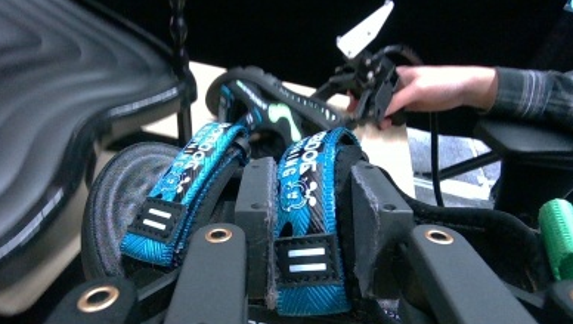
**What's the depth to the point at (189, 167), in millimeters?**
Maybe 117 millimeters.

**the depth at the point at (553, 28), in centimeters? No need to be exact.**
Depth: 117 centimeters.

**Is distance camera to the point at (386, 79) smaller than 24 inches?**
yes

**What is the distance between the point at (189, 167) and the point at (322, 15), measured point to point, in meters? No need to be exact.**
Best guess: 1.32 meters.

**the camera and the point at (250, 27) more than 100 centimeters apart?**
yes

